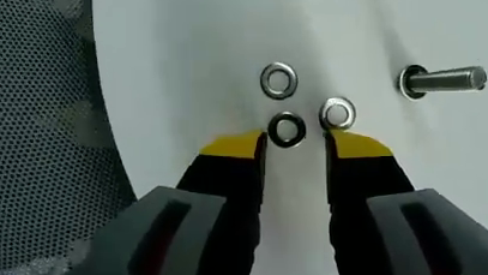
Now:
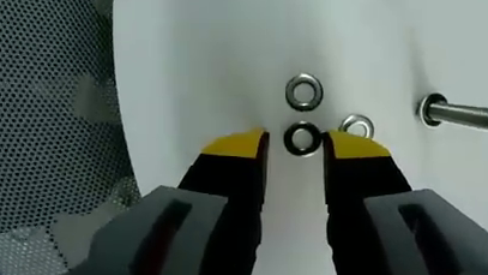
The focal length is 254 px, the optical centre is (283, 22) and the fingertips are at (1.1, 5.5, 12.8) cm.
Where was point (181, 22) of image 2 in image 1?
[157, 30]
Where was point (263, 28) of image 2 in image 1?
[233, 24]
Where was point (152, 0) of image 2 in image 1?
[128, 15]
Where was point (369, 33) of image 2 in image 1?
[337, 14]
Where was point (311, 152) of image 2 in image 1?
[296, 143]
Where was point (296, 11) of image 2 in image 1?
[263, 3]
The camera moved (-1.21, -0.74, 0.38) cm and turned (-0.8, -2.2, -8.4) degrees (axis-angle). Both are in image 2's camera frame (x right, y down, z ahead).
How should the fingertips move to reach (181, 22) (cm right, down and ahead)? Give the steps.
Same point in image 1: (157, 30)
Lens distortion: too large to triangulate
Depth by eye: about 14.0 cm
Right of the camera: about -5.9 cm
Down from the camera: about 0.0 cm
From the fingertips = (right, down, depth) - fingertips = (-5.9, 0.0, 14.0) - (1.1, 5.5, 12.8) = (-7.0, -5.5, 1.2) cm
Would the fingertips close on that exact spot? no
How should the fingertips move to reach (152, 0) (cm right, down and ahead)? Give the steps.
Same point in image 1: (128, 15)
Lens distortion: too large to triangulate
Depth by eye: about 14.4 cm
Right of the camera: about -8.2 cm
Down from the camera: about -1.4 cm
From the fingertips = (right, down, depth) - fingertips = (-8.2, -1.4, 14.4) - (1.1, 5.5, 12.8) = (-9.3, -6.9, 1.6) cm
Would the fingertips close on that exact spot? no
